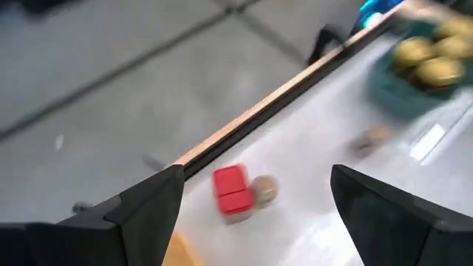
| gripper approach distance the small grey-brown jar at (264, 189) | 205 millimeters. |
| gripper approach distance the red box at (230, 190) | 185 millimeters. |
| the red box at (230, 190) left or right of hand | Left. |
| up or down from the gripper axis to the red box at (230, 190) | Down. |
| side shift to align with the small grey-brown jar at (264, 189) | 27 millimeters to the right. |
